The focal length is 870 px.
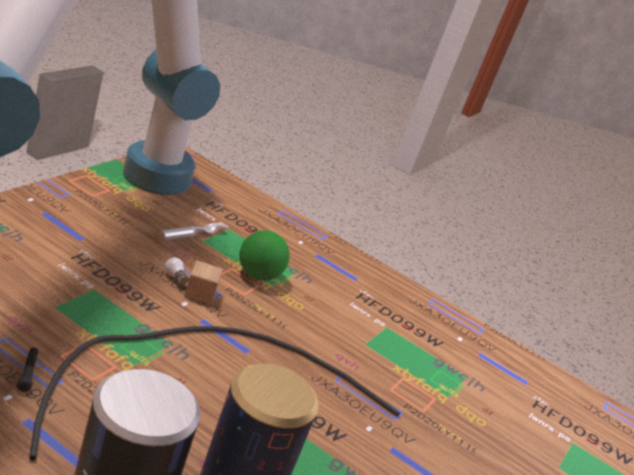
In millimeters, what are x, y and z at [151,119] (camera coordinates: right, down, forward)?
(-202, -145, 1058)

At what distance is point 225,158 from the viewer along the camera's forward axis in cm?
274.1

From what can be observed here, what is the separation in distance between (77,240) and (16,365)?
218 mm

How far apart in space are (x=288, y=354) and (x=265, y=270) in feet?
0.372

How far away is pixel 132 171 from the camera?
3.501ft

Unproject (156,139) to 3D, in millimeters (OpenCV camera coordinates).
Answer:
(-196, -119, 1057)

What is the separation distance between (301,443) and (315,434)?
0.534 ft

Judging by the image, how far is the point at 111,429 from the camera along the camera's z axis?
565mm

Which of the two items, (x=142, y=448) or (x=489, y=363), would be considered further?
(x=489, y=363)

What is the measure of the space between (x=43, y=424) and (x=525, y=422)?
48.5cm

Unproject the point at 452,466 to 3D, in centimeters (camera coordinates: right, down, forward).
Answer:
(12.6, 21.3, 80.8)

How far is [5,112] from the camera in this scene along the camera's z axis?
62.3cm

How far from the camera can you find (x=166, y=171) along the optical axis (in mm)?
1060

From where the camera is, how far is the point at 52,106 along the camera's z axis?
229.7cm

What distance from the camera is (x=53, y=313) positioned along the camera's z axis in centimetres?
81.6

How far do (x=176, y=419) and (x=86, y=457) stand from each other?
6.8 cm

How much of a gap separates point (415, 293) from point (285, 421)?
48.5 cm

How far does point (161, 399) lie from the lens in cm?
60.0

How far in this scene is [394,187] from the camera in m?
2.966
